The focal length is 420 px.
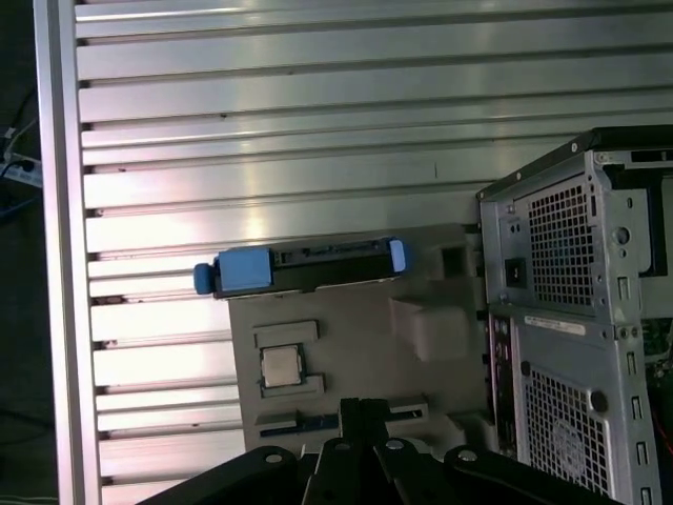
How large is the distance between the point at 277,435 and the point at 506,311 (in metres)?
0.212

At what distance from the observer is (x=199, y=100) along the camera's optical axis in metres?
0.384

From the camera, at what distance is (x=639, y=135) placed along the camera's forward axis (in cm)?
21.5

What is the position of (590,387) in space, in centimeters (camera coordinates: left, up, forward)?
(-14.3, -7.3, 23.0)

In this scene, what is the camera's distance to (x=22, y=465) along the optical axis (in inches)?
45.25

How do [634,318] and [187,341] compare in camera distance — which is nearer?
[634,318]

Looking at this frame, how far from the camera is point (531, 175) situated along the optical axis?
0.281 meters

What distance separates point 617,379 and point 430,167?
235 mm

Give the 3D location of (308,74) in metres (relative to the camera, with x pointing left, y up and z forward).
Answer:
(0.024, 0.170, 0.387)

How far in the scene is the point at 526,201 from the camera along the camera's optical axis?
0.320m

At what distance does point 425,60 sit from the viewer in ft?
1.283

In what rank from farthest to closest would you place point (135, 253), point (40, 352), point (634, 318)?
point (40, 352) → point (135, 253) → point (634, 318)

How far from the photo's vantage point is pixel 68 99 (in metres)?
0.379

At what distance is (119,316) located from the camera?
373 mm

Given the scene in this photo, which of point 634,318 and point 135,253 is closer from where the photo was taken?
point 634,318

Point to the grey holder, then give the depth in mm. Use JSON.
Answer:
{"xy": [358, 359], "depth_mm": 369}

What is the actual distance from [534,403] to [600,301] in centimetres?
11.3

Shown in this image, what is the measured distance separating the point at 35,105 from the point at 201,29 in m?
1.125
